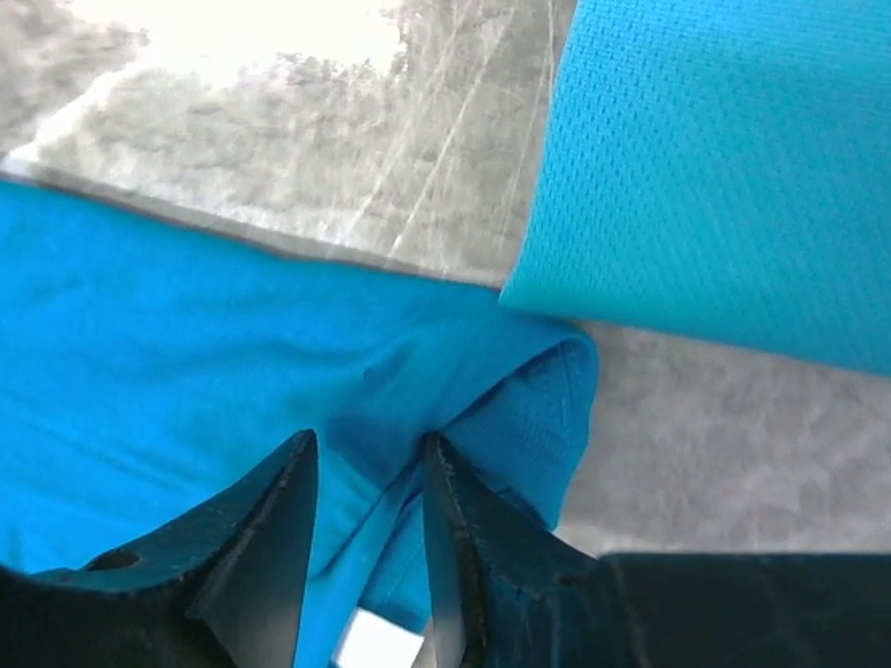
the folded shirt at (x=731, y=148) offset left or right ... Right: 5 centimetres
